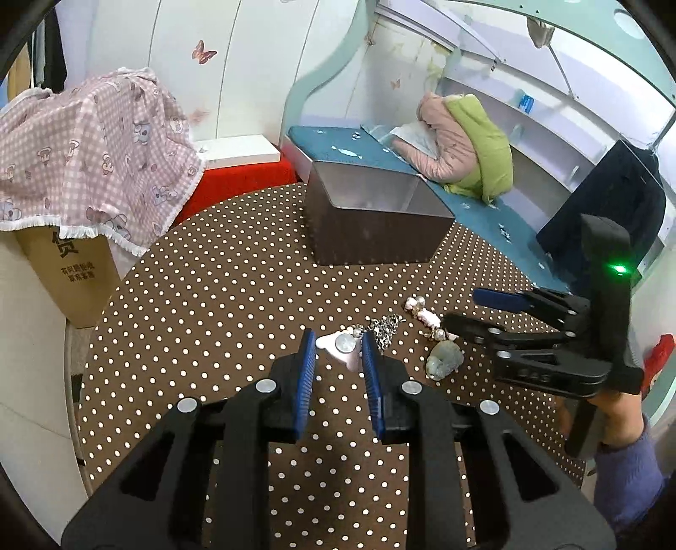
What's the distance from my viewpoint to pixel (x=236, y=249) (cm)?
Around 24.0 cm.
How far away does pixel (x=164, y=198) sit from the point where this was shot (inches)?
Its depth is about 33.7 in.
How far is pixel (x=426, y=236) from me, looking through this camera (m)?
Roughly 0.261 m from the viewpoint.
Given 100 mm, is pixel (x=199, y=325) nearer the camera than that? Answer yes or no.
no
